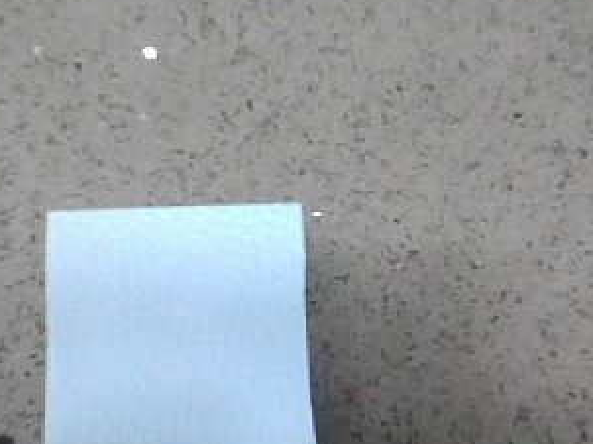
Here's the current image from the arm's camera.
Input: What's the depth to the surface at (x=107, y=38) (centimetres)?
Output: 32.2 centimetres
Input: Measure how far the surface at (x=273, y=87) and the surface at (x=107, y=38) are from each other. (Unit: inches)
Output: 2.2 inches
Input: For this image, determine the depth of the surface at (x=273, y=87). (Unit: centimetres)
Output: 31.7 centimetres
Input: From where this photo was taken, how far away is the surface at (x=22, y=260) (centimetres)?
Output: 29.0 centimetres
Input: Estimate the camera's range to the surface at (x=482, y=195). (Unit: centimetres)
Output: 30.5 centimetres
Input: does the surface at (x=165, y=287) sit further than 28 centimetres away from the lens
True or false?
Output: False
